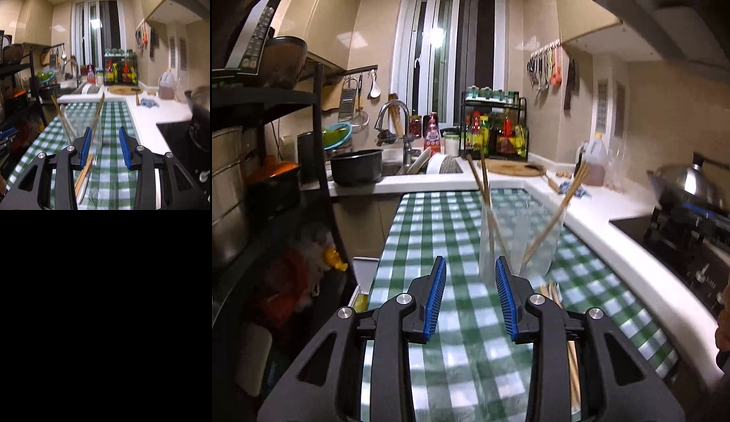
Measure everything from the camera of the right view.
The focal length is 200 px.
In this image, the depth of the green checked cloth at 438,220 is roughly 55.9 cm.
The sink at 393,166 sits 103.8 cm from the camera.
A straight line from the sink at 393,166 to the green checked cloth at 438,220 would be 65.3 cm long.
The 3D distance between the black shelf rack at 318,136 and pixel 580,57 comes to 124.2 cm.
